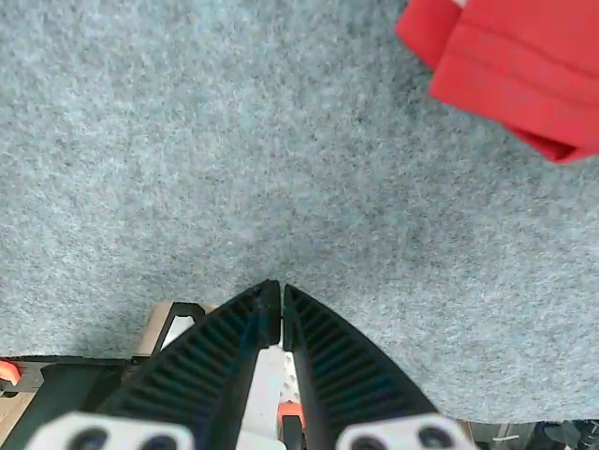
How far does the camera sit from point column 549, row 305?
A. 213mm B. 65mm C. 96mm D. 143mm
A

From this vantage point, how far off is point column 220, row 394?
A. 88mm B. 60mm
A

Pick the nearer of point column 236, row 289 and point column 549, row 236.
A. point column 549, row 236 B. point column 236, row 289
A

Give me the range from the camera to point column 51, row 378.
A. 194mm B. 276mm
B

quick check: point column 405, row 17 or point column 111, row 247 closer to cam?
A. point column 111, row 247 B. point column 405, row 17
B

What distance is there between point column 51, row 378 and point column 111, row 247?
A. 61mm B. 514mm C. 253mm D. 124mm
D

Using depth, how far is point column 220, row 394 from point column 236, row 289?
A. 250mm B. 140mm C. 449mm
B

